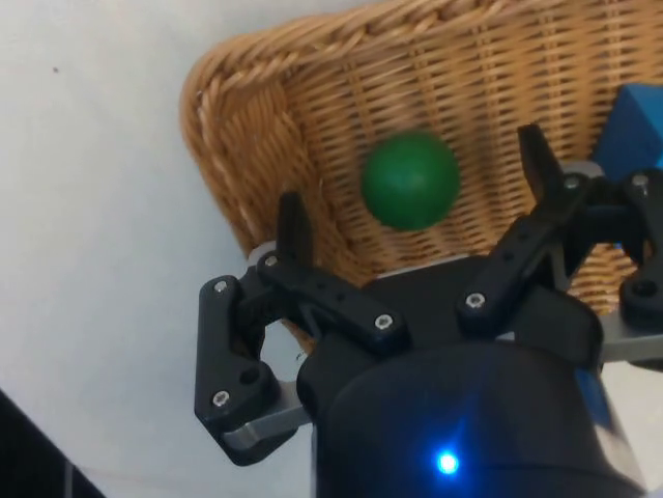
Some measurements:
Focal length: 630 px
**Question:** For this photo, is the point at [196, 187] or the point at [312, 74] closer to the camera?
**Answer:** The point at [312, 74]

**Question:** For this photo, is the green ball near [411, 178] or the point at [8, 155] closer to the camera?
**Answer:** The green ball near [411, 178]

**Question:** For this photo, is the point at [54, 470] or the point at [233, 228] closer to the camera?
**Answer:** The point at [233, 228]

**Question:** For this photo, is the point at [94, 334] or the point at [277, 203] closer to the camera?
**Answer:** The point at [277, 203]

**Question:** Straight-line distance, the green ball near [411, 178] to the point at [8, 155]? Report lengths in cm.
**Answer:** 20.9cm

**Question:** Estimate how far the point at [54, 470] lies from the point at [277, 203] in the physical scene. Report lengths in cm.
**Answer:** 39.0cm

